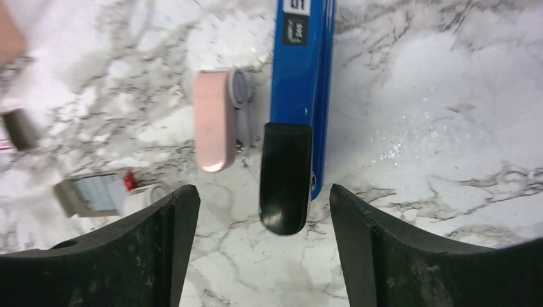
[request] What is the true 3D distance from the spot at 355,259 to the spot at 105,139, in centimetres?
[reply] around 23.1 centimetres
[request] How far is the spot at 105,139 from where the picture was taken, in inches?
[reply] around 9.5 inches
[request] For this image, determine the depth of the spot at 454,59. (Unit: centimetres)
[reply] around 15.9 centimetres
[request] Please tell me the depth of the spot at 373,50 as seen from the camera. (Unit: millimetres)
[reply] around 168 millimetres
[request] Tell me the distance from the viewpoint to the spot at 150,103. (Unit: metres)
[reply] around 0.219 metres
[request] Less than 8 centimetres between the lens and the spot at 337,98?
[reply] nope
